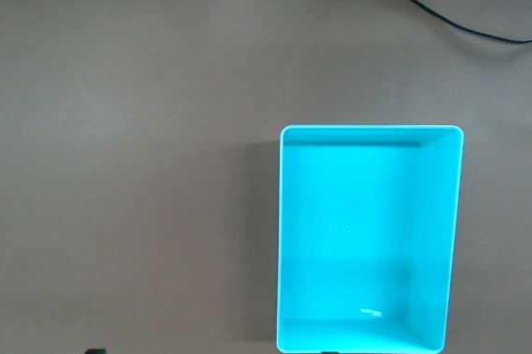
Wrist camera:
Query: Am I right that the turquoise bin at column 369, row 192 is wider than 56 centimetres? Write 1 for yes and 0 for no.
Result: 0
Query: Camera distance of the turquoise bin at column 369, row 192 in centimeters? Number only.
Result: 58.7
